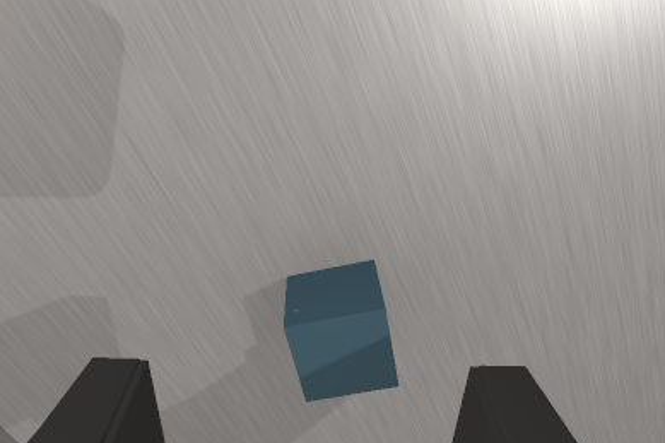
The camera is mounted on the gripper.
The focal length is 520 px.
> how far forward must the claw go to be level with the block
approximately 17 mm
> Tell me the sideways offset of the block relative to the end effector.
6 mm right
